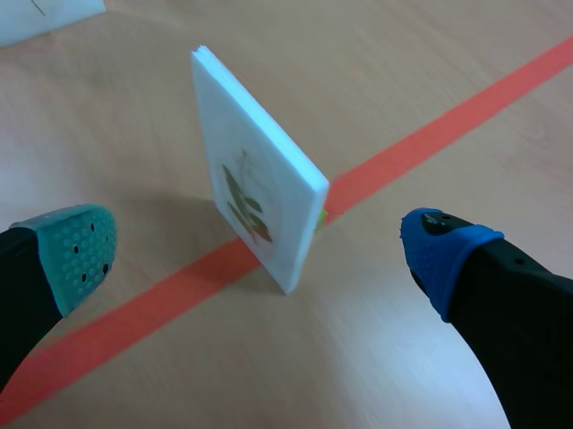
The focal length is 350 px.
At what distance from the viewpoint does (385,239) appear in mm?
196

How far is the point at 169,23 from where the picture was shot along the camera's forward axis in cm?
26.8

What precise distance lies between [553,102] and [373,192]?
0.538 feet

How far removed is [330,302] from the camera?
0.586 ft

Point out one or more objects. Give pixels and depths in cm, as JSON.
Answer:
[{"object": "leaf card", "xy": [254, 201], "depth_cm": 13.5}]

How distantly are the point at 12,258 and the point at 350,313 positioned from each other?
0.142 metres

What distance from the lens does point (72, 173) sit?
0.204m

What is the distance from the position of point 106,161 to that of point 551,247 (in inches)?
10.46

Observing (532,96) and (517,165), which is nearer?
(517,165)

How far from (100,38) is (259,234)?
8.36 inches

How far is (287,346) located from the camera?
0.551ft

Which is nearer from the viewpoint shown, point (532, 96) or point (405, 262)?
point (405, 262)

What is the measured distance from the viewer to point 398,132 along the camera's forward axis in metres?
0.231

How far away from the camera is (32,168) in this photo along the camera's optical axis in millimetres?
204

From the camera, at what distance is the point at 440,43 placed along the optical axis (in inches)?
10.82

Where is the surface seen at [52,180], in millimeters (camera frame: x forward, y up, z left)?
(201, 19, 139)

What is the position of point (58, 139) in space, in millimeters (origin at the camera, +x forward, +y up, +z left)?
(214, 45, 144)

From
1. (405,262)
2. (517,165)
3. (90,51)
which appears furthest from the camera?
(90,51)
